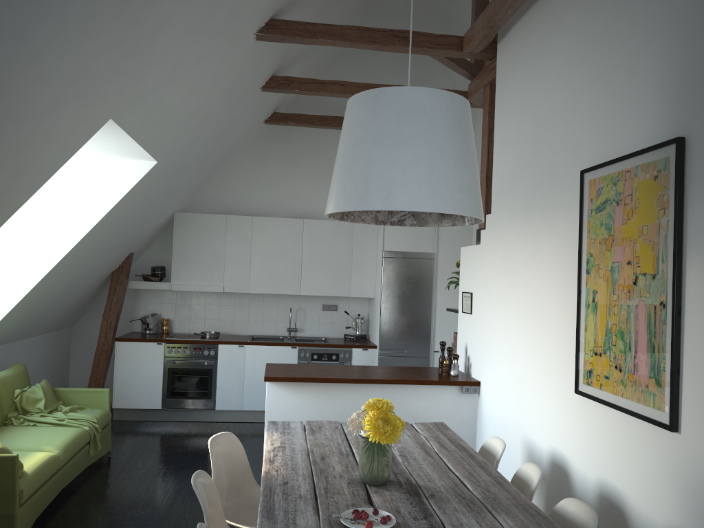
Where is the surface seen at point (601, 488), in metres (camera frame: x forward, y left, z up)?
(2.96, -1.21, -1.09)

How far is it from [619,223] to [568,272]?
595 millimetres

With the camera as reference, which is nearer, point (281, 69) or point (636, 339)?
point (636, 339)

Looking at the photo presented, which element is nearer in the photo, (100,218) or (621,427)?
(621,427)

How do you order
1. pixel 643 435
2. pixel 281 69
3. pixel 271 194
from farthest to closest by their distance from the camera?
pixel 271 194, pixel 281 69, pixel 643 435

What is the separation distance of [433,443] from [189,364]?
4043 mm

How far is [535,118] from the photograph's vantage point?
13.0ft

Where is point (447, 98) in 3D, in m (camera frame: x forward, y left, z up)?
(2.46, -0.38, 0.67)

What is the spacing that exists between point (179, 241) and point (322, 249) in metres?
1.66

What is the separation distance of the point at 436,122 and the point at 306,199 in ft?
17.7

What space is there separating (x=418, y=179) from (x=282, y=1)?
286cm

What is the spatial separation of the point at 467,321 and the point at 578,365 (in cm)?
198

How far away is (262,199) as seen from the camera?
7.65 metres

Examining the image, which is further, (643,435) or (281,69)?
(281,69)

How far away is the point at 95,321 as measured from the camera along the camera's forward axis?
24.2ft

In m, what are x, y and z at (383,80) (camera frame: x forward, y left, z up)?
(7.87, -0.40, 2.37)

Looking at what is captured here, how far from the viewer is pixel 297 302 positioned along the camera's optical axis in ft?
25.2

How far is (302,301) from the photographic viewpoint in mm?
7688

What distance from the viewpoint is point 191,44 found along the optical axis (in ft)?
12.5

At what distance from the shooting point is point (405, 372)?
505 cm

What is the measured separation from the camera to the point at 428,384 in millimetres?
4724

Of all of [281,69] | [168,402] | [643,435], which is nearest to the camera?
[643,435]

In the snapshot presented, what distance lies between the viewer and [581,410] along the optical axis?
3194mm
